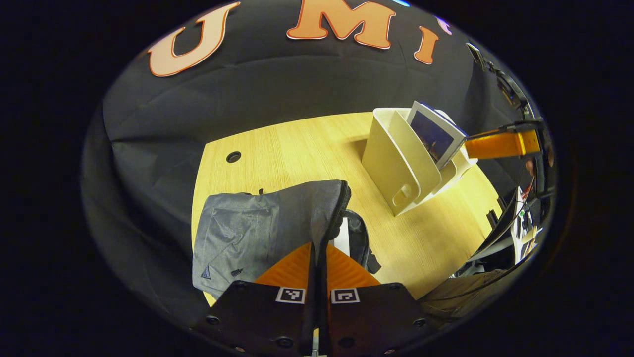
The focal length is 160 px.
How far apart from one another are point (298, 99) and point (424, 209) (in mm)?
589

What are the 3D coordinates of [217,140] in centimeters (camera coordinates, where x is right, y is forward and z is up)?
(-40.4, 54.1, 19.3)

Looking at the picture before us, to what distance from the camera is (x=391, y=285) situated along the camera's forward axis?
0.205 feet

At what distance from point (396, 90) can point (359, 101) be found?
0.615 feet

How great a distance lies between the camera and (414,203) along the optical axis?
1.250 feet

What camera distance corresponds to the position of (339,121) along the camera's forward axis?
0.607 metres

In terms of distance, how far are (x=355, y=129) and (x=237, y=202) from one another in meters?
0.507

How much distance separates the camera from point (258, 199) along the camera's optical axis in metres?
0.371

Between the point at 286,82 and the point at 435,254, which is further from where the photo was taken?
the point at 286,82

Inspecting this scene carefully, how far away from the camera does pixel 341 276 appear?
8.4 cm

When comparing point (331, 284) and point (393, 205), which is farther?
point (393, 205)

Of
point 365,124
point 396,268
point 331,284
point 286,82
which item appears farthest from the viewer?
point 365,124

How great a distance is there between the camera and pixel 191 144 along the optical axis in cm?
48.9

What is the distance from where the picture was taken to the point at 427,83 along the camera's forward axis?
42.4 cm

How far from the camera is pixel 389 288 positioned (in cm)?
6.0

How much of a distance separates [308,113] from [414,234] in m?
0.601

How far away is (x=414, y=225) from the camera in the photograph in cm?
35.1

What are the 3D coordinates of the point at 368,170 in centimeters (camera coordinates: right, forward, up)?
(15.7, 44.8, 3.7)

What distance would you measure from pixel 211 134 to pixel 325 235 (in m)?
0.613

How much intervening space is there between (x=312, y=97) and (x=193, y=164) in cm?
60.3

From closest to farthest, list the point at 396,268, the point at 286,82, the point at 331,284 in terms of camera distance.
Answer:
the point at 331,284
the point at 396,268
the point at 286,82

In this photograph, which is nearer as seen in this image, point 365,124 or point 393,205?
point 393,205

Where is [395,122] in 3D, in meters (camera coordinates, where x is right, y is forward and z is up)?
(0.215, 0.363, 0.180)
